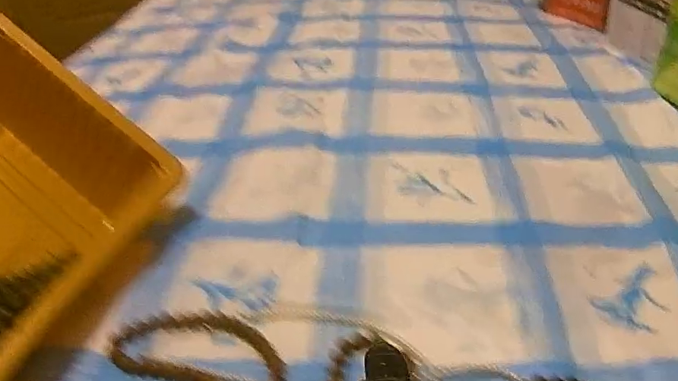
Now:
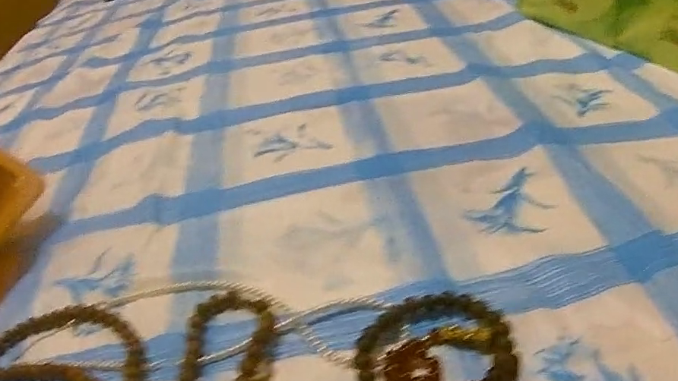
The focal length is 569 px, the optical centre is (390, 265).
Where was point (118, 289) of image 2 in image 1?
[259, 305]
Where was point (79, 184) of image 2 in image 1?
[215, 180]
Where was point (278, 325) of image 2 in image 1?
[415, 376]
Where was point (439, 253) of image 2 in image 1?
[565, 334]
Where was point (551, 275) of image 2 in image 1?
[658, 376]
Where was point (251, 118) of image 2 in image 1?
[395, 150]
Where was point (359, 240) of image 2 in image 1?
[495, 306]
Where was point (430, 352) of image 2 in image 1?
out of view
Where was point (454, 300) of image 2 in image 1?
out of view
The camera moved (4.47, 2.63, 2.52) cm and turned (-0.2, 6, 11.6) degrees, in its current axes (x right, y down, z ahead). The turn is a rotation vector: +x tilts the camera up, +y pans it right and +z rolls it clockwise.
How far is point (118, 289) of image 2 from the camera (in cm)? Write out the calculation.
In image 1: (259, 305)
Lens distortion: too large to triangulate
Depth ≈ 27.9 cm
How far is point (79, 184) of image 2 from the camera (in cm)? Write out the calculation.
In image 1: (215, 180)
Lens distortion: too large to triangulate
Depth ≈ 36.6 cm
